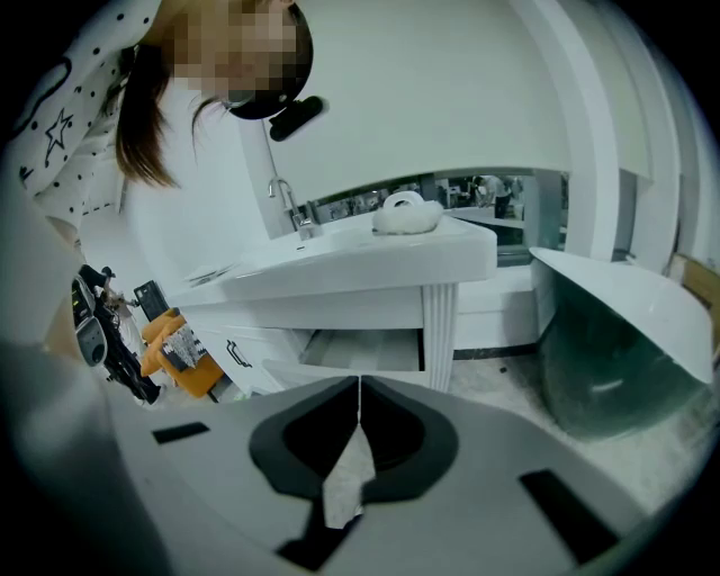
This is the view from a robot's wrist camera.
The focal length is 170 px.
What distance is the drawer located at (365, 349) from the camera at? The distance from the camera to the drawer located at (365, 349) is 421 mm.
